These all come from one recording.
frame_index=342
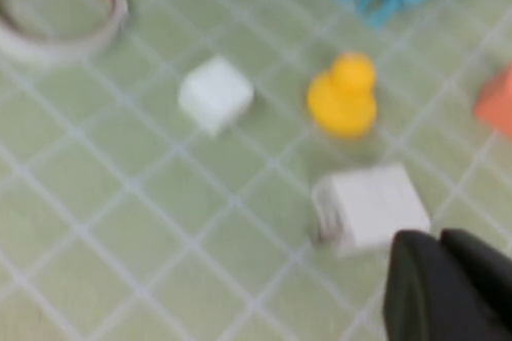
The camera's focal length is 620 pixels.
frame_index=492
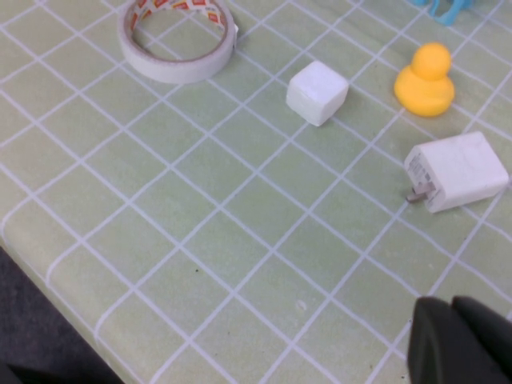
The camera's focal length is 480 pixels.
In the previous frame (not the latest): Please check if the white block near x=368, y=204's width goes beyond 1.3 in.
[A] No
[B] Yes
B

